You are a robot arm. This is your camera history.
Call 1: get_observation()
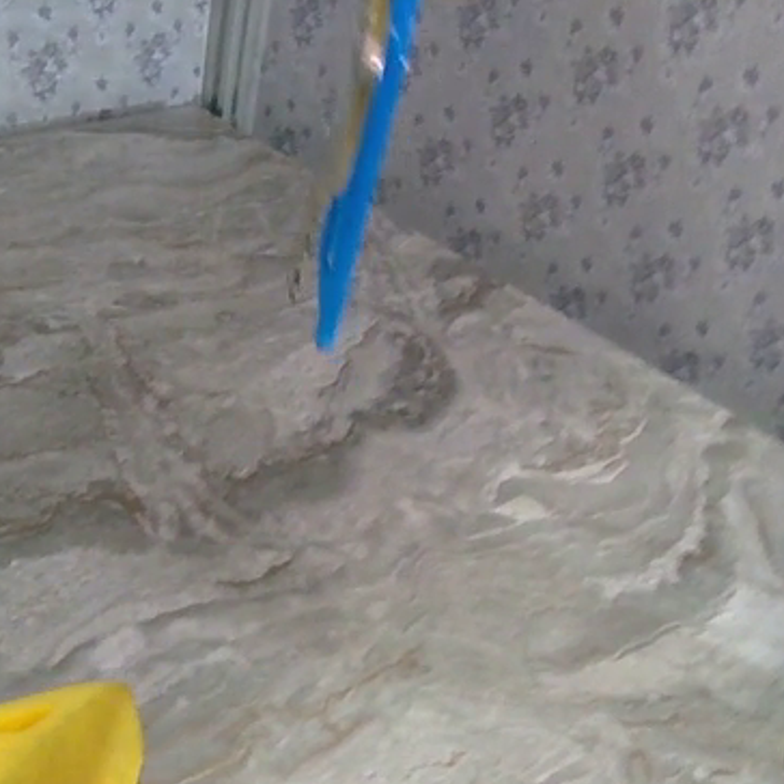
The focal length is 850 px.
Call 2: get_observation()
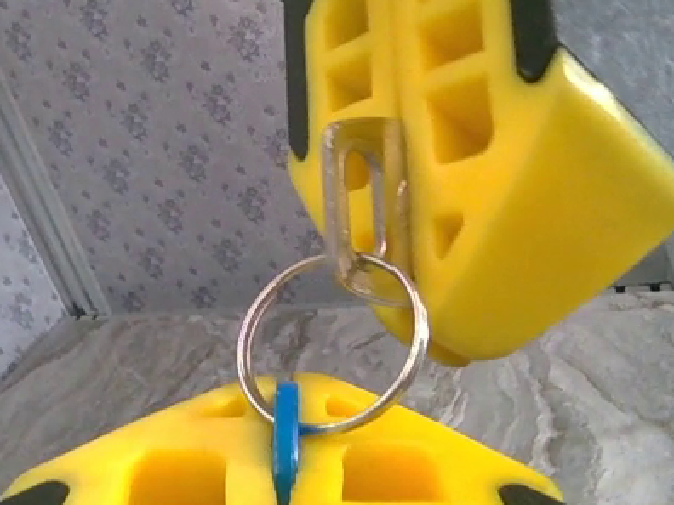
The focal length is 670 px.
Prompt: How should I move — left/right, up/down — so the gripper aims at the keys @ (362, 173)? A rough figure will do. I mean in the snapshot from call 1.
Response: left by 1 cm; up by 6 cm

